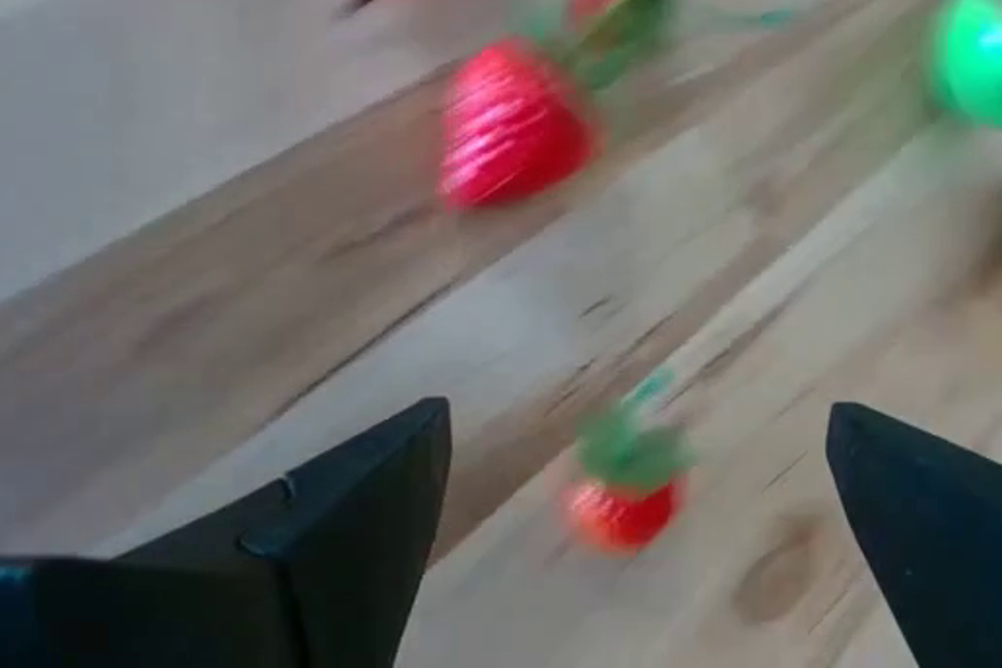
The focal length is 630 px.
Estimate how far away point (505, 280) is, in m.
0.144
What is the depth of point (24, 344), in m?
0.108
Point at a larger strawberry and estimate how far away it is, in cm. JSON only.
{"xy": [515, 129], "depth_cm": 12.4}
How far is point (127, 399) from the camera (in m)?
0.113
